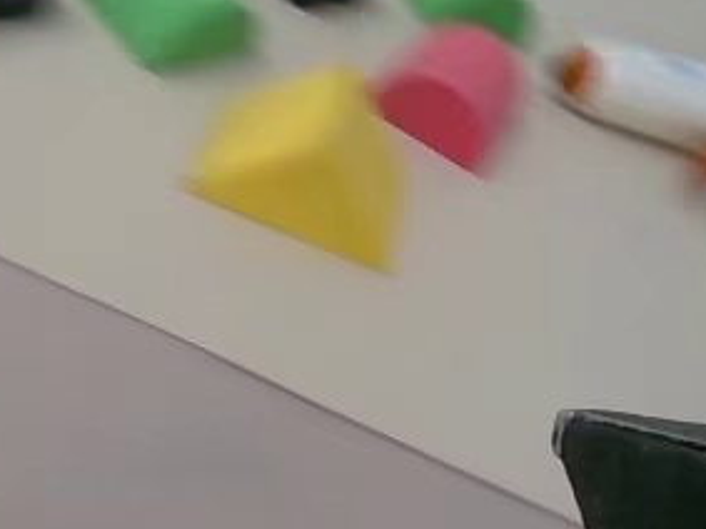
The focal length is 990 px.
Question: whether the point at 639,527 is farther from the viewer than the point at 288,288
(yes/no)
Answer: No

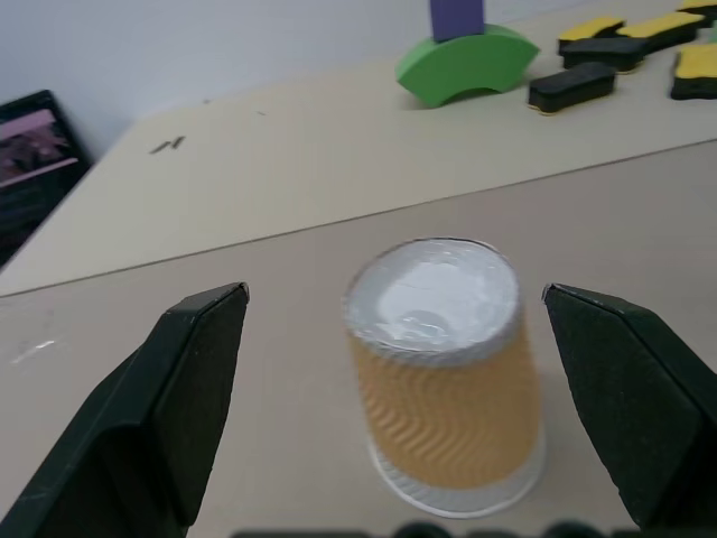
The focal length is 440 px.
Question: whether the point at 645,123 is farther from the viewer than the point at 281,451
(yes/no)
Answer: Yes

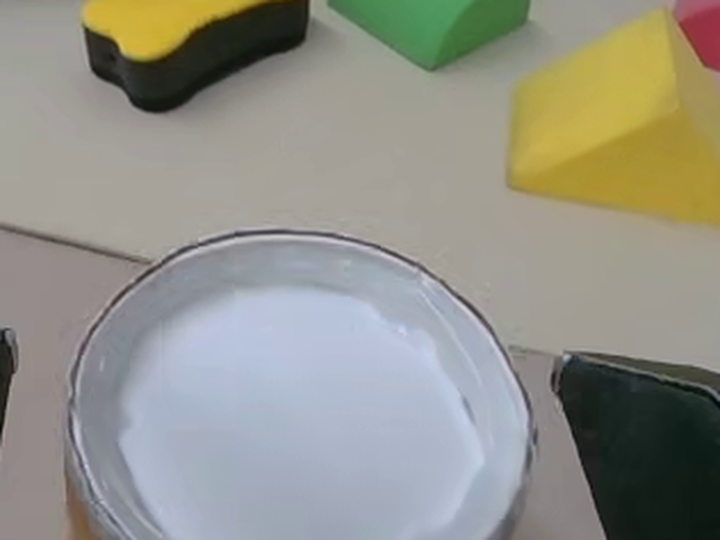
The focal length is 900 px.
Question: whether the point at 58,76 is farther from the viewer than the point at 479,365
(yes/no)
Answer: Yes

